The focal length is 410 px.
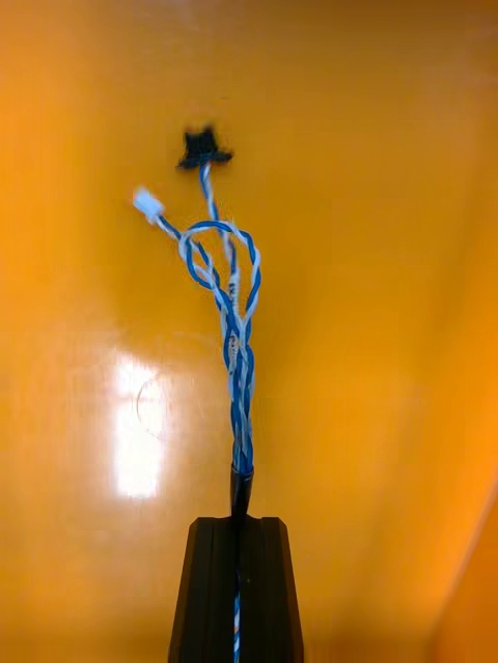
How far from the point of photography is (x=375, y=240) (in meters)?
0.13

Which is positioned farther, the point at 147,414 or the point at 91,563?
the point at 91,563

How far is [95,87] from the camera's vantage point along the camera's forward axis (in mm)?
108

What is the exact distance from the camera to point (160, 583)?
0.18 meters

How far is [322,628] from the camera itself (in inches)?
7.73

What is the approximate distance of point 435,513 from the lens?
172mm

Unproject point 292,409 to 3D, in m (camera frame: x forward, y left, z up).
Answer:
(0.148, -0.019, -0.028)

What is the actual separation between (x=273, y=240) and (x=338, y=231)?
0.067 ft

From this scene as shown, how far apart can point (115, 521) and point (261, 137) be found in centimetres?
15.0

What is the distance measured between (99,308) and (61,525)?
0.10 meters

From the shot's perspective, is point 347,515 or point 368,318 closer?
point 368,318

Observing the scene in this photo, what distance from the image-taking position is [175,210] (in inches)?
4.73

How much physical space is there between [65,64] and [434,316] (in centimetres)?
13.3

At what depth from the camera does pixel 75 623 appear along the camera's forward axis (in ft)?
0.61

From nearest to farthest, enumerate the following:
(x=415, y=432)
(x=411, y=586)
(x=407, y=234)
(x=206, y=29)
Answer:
(x=206, y=29)
(x=407, y=234)
(x=415, y=432)
(x=411, y=586)

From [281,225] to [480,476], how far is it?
132mm

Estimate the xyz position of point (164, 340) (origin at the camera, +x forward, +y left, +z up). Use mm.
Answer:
(135, 25, -3)

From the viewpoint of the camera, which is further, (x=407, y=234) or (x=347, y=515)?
(x=347, y=515)

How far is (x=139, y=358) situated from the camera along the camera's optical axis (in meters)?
0.14

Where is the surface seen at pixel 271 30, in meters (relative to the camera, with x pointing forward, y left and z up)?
(0.106, -0.008, 0.079)

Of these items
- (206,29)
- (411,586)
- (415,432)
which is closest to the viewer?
(206,29)

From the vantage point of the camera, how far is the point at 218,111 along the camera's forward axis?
112mm

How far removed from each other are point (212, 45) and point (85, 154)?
0.04 meters
